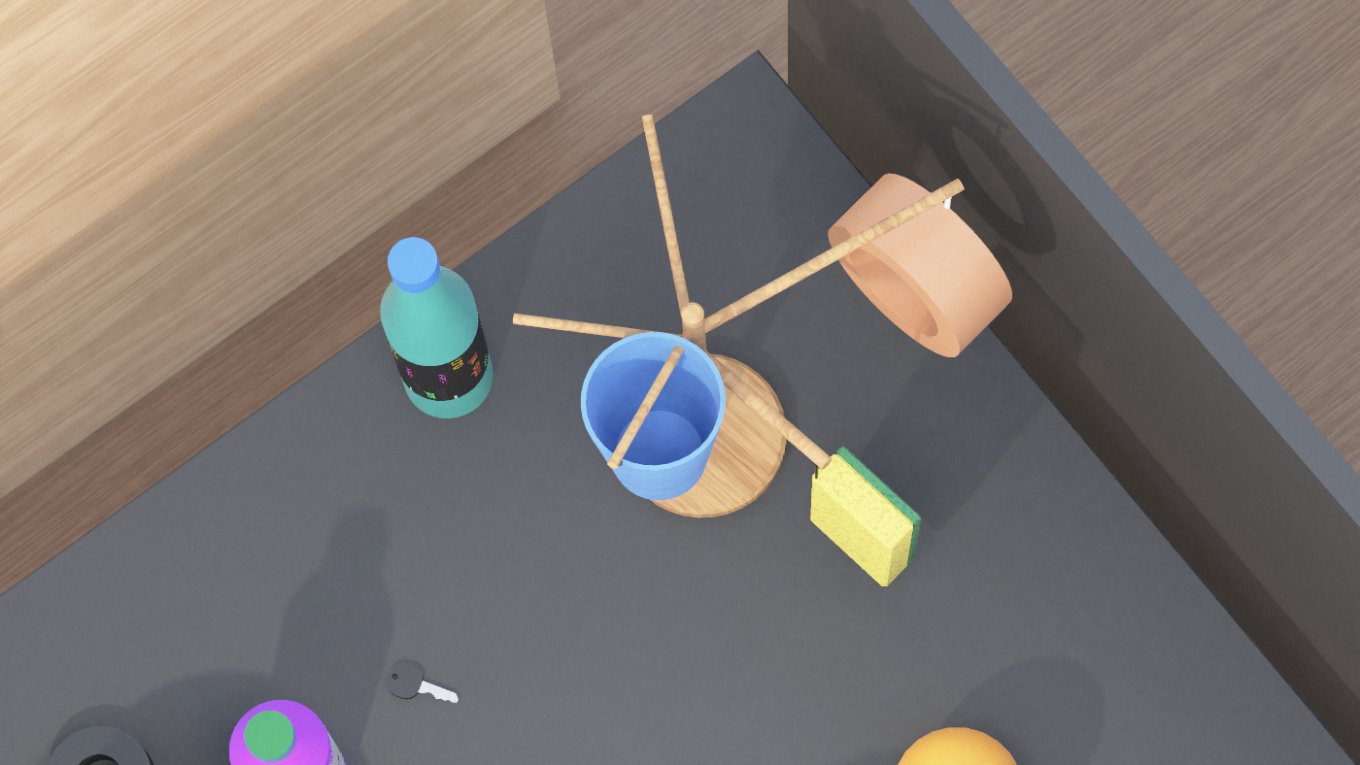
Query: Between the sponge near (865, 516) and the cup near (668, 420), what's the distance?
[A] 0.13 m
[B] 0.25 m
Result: A
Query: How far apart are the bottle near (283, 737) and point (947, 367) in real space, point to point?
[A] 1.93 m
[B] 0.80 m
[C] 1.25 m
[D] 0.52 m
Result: D
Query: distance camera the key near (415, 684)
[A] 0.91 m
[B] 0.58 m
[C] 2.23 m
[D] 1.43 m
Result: C
